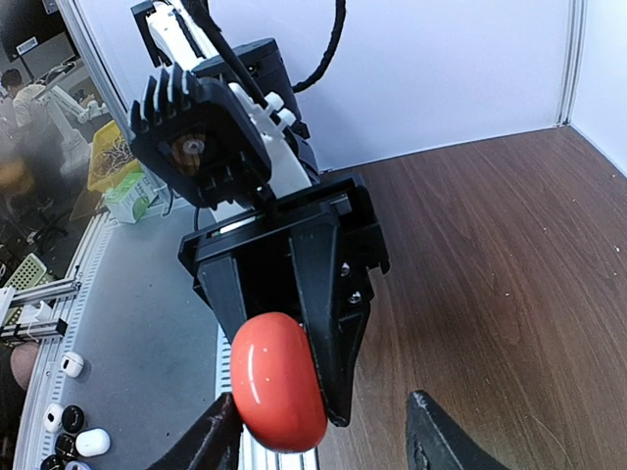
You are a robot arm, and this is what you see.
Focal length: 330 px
Looking through the camera, the surface at 444,238 is about 49.7 centimetres away.
With the surface at 246,295 set to zero depth, the surface at 100,25 sits at 30.5 centimetres.
Seen from the camera, the surface at 591,232 lies at a depth of 42.7 centimetres.
As far as I can tell, the surface at 83,245 is 70.8 centimetres from the camera.
